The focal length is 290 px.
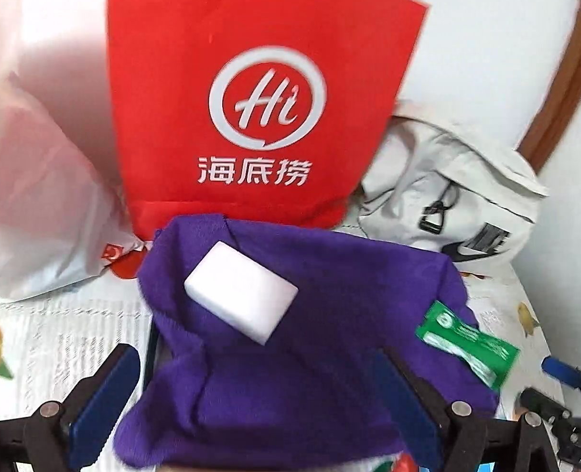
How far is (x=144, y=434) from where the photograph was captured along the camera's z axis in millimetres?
131

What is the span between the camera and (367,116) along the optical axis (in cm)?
23.1

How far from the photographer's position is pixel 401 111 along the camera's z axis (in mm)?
272

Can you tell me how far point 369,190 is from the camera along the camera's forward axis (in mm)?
318

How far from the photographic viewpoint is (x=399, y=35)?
6.96 inches

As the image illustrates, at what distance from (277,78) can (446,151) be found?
0.634 feet

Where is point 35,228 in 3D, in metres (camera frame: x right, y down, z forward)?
(-0.176, -0.011, 0.147)

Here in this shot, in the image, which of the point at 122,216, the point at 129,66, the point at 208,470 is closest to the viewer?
the point at 208,470

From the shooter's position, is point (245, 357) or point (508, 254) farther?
point (508, 254)

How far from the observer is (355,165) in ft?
0.891

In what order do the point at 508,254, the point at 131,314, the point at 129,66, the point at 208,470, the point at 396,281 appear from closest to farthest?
1. the point at 208,470
2. the point at 129,66
3. the point at 131,314
4. the point at 396,281
5. the point at 508,254

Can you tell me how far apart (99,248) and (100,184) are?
6.0 cm

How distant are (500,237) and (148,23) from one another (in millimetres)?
449

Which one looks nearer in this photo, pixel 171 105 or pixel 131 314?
pixel 171 105

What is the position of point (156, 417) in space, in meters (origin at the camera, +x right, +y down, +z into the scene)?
(-0.084, 0.117, 0.148)

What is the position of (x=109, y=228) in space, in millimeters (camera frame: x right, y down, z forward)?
(-172, -11, 243)

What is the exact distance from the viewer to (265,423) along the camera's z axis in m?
0.190

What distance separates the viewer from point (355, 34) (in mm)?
171

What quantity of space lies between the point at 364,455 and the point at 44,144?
1.119 ft

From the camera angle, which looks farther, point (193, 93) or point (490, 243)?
point (490, 243)

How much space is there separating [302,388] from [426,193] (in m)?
0.240

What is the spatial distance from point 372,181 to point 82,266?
0.302 m

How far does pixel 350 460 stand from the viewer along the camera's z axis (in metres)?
0.180
